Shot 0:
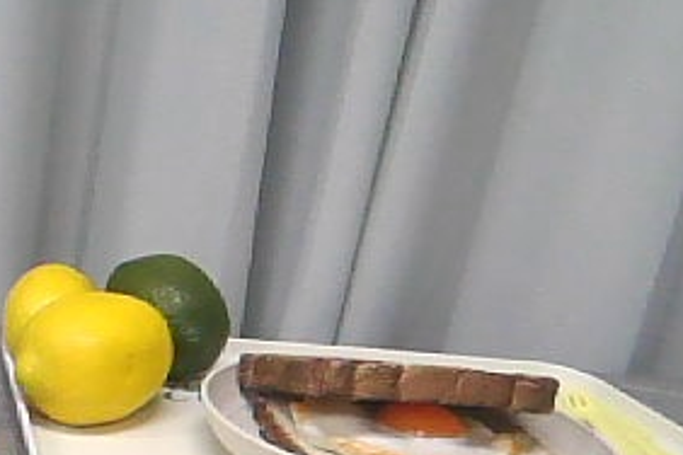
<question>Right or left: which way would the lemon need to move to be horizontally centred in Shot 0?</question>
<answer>right</answer>
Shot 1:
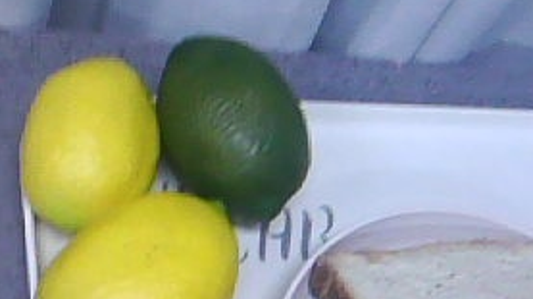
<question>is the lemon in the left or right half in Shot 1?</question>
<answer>left</answer>
